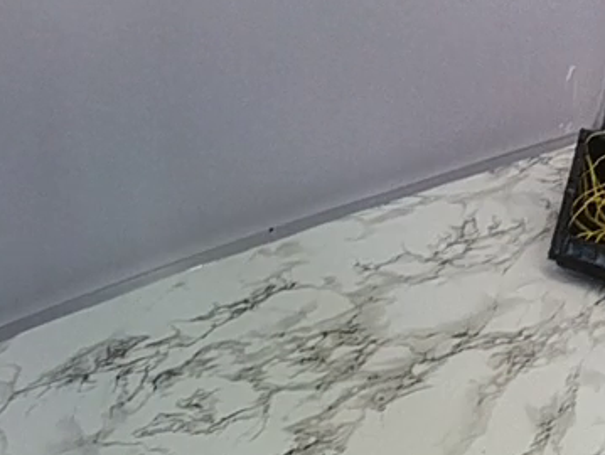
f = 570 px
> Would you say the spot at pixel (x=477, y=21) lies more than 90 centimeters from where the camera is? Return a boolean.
False
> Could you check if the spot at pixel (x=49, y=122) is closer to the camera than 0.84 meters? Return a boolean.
True
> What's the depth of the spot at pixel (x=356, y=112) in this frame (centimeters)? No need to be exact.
From the viewpoint of this photo, the spot at pixel (x=356, y=112) is 58 centimeters away.
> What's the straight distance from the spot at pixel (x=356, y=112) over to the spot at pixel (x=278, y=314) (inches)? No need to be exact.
The actual distance between the spot at pixel (x=356, y=112) and the spot at pixel (x=278, y=314) is close to 9 inches.
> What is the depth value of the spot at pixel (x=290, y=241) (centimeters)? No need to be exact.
The spot at pixel (x=290, y=241) sits 57 centimeters from the camera.
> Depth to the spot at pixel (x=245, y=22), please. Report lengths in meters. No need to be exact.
From the lens, the spot at pixel (x=245, y=22) is about 0.47 meters away.
